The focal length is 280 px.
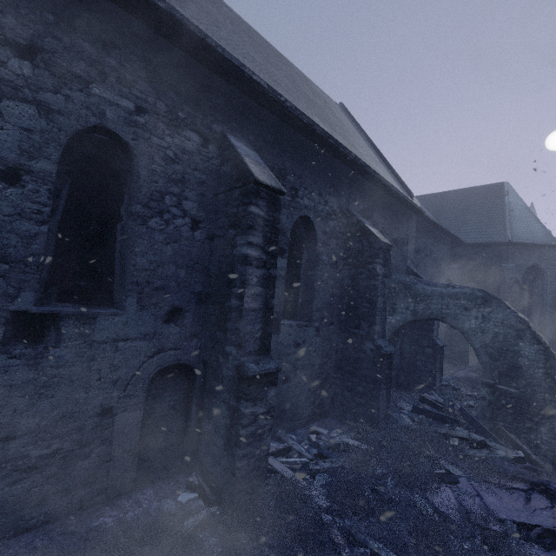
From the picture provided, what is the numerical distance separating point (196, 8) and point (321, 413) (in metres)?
10.5

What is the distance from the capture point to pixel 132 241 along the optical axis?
4238 mm

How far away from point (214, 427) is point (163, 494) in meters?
1.30

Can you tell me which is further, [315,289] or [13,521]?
[315,289]

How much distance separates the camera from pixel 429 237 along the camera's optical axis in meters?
13.6

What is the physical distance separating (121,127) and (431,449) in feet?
27.6

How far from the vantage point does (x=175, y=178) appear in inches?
183

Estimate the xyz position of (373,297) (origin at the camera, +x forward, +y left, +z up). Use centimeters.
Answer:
(725, -250, -51)

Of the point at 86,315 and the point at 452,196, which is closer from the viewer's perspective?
the point at 86,315

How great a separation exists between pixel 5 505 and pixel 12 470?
15.9 inches

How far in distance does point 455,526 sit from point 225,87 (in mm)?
8119

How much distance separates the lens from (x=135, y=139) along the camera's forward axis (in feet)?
13.8

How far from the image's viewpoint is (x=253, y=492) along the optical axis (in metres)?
4.12

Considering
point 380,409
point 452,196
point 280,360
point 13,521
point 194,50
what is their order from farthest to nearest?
1. point 452,196
2. point 380,409
3. point 280,360
4. point 194,50
5. point 13,521

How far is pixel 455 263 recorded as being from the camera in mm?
17562

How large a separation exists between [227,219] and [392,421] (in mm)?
6273

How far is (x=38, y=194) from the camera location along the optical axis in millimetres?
3488

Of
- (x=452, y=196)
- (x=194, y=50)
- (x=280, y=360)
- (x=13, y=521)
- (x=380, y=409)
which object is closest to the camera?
(x=13, y=521)

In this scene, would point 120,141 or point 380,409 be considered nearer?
point 120,141

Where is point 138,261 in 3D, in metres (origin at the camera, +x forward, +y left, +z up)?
(4.30, 2.16, 0.26)

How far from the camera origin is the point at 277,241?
4660 mm

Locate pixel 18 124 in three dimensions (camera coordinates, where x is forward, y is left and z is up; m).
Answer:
(3.35, 3.12, 1.85)

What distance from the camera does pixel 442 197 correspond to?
2095 cm
